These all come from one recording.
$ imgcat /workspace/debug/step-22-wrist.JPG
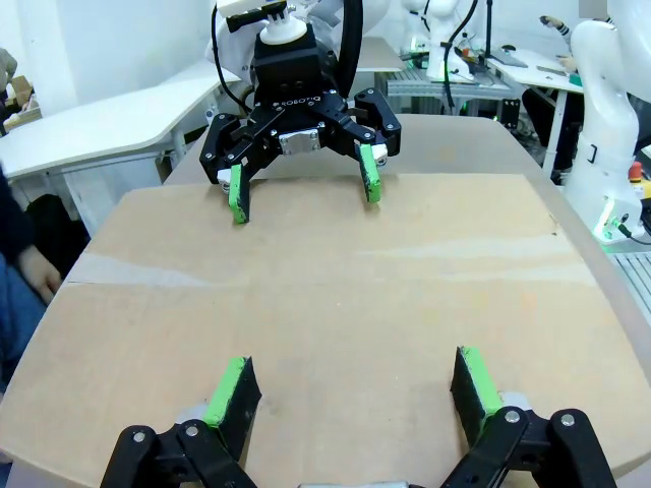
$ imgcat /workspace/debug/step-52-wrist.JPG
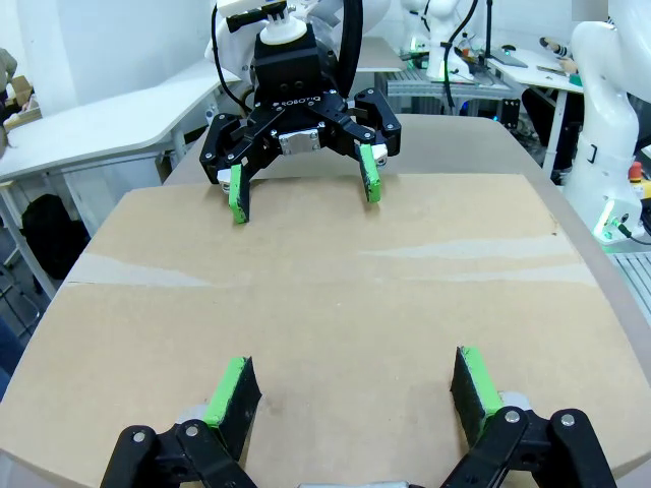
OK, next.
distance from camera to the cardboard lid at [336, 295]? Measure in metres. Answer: 0.192 meters
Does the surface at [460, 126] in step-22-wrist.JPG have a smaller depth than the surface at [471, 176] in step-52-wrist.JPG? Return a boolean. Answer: False
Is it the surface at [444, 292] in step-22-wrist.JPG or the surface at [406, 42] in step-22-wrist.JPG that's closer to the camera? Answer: The surface at [444, 292] in step-22-wrist.JPG
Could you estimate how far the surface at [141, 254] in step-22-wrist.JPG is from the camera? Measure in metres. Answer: 0.218 meters
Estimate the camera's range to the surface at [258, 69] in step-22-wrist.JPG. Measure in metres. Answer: 0.255 meters
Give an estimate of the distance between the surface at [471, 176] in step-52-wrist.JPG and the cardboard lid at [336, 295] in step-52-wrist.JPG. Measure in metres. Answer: 0.164 meters
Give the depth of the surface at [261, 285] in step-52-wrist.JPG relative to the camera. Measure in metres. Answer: 0.202 meters
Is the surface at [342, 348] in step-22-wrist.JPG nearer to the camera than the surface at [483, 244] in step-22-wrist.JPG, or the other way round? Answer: The surface at [342, 348] in step-22-wrist.JPG
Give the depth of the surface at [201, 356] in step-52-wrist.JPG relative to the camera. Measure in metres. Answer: 0.165 meters
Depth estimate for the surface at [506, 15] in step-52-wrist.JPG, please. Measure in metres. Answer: 2.266 meters
